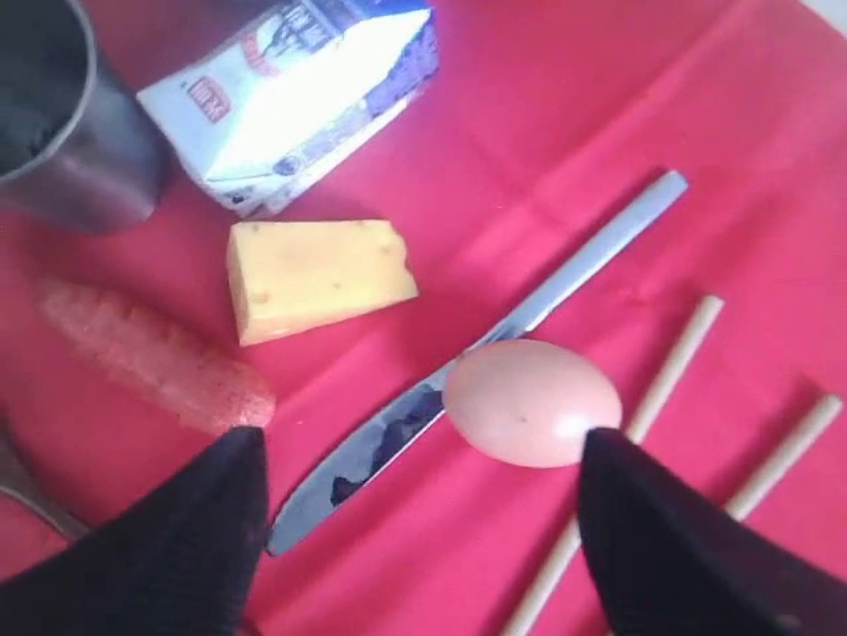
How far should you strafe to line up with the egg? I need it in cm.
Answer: right by 3.5 cm
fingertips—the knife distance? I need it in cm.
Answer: 13.6 cm
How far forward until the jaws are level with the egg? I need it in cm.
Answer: 8.1 cm
